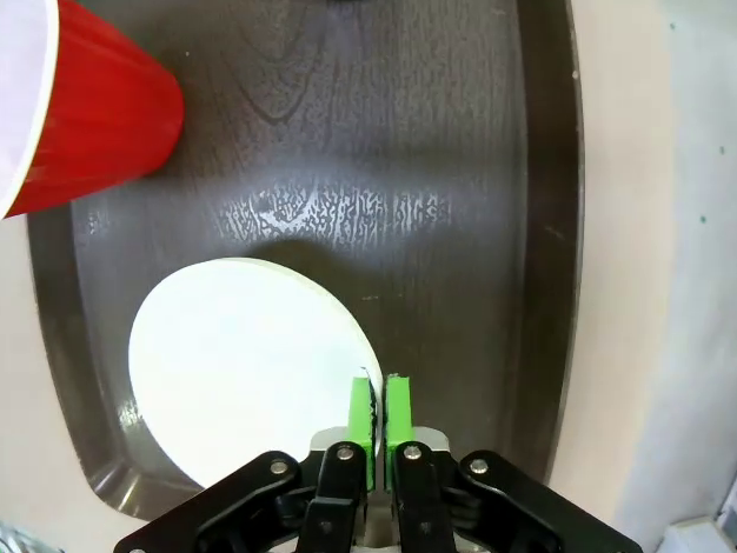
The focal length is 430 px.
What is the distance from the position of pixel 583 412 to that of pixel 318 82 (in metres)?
0.218

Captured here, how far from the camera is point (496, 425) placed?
212 mm

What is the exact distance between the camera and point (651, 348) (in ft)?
0.643

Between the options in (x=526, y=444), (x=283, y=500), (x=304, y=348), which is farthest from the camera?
(x=526, y=444)

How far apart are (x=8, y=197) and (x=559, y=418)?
9.24 inches

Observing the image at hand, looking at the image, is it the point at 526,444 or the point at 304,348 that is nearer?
the point at 304,348

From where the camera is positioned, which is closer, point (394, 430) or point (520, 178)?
point (394, 430)

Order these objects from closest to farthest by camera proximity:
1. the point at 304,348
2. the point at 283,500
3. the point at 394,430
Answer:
the point at 283,500 < the point at 394,430 < the point at 304,348

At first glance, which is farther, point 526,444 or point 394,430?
point 526,444

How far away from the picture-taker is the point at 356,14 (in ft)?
0.568

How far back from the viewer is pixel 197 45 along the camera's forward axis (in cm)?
18.1

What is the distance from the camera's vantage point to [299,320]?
15.4 cm

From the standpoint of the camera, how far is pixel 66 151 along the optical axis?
0.105 metres

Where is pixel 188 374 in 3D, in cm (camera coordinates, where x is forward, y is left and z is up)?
(16.7, 7.6, -4.1)

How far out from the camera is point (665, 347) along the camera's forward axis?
19.6 cm

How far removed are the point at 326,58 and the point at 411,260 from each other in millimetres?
102

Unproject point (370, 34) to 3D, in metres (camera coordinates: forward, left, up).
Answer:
(0.175, 0.000, 0.111)

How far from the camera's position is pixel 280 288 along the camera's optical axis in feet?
0.491

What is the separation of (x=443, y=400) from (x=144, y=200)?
18.7 centimetres

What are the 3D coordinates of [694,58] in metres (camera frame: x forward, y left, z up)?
(0.160, -0.174, 0.119)

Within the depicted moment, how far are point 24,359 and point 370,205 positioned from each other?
270mm

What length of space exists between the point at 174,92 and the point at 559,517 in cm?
21.8

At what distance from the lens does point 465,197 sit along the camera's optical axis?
0.188m
